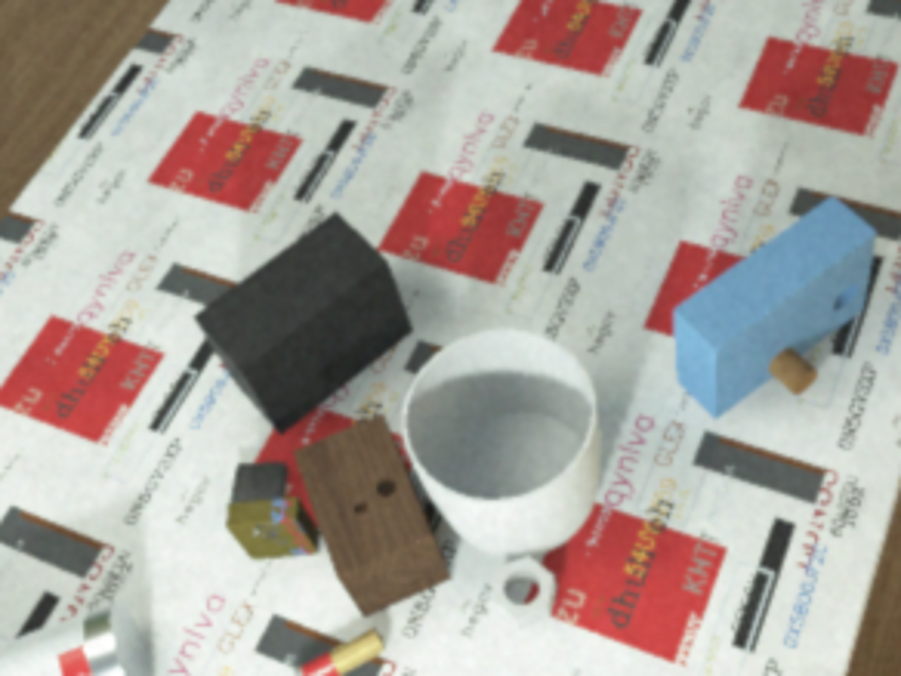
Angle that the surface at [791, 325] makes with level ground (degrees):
90
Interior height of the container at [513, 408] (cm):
8.6
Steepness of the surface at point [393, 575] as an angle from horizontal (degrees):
90
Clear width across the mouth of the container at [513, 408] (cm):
10.2
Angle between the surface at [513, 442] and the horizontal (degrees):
0
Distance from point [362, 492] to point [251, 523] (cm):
6.8
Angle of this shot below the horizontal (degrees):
57
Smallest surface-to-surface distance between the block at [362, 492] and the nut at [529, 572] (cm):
2.8
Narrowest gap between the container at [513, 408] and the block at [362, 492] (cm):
0.5
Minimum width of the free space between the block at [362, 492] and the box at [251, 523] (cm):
0.7
